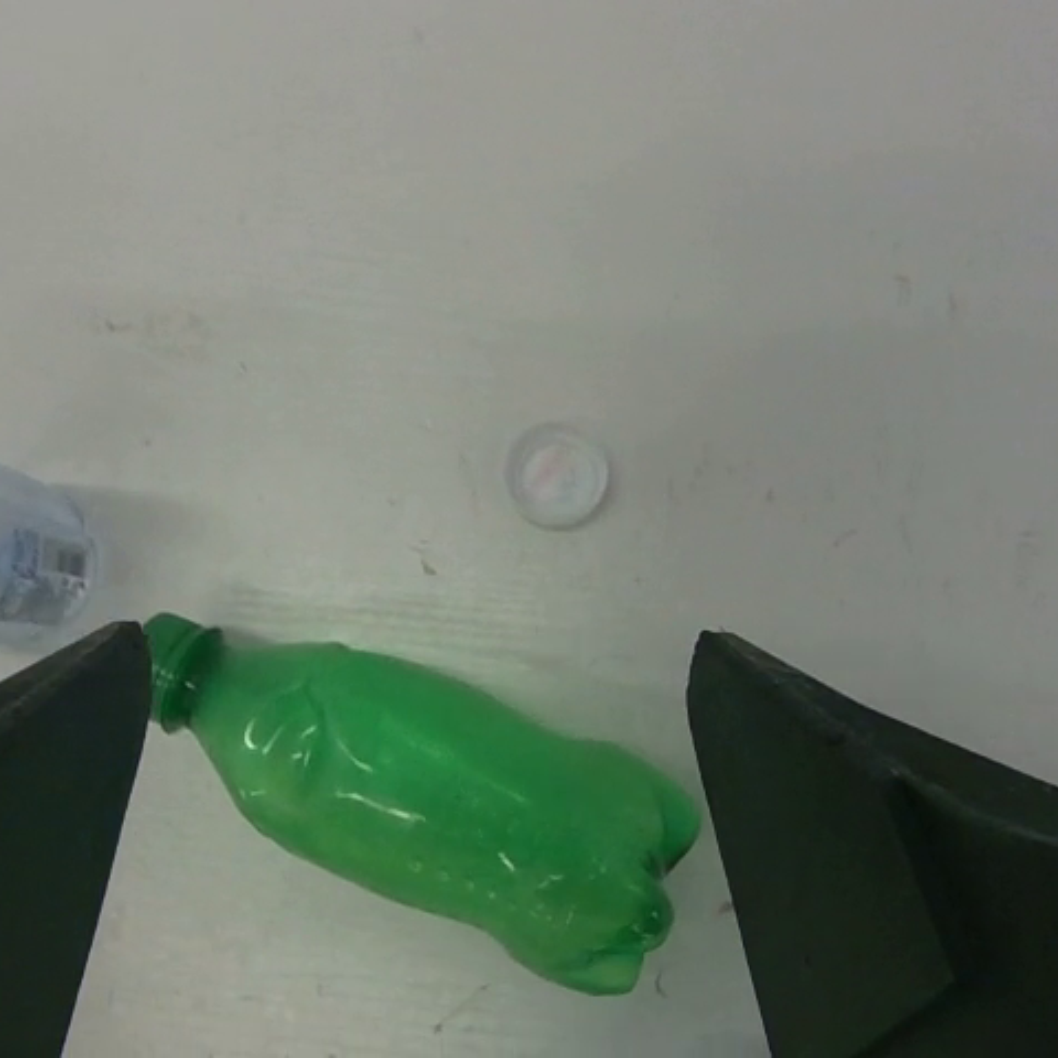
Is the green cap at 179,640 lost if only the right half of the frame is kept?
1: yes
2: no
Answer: 1
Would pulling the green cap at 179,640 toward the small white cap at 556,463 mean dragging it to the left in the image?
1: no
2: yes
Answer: 1
